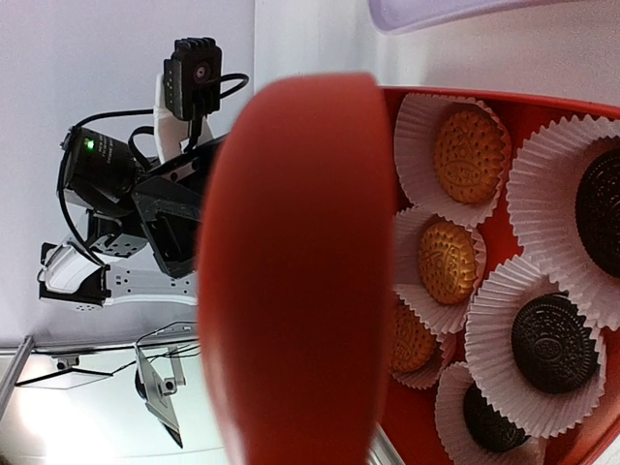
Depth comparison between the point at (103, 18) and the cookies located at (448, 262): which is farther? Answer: point at (103, 18)
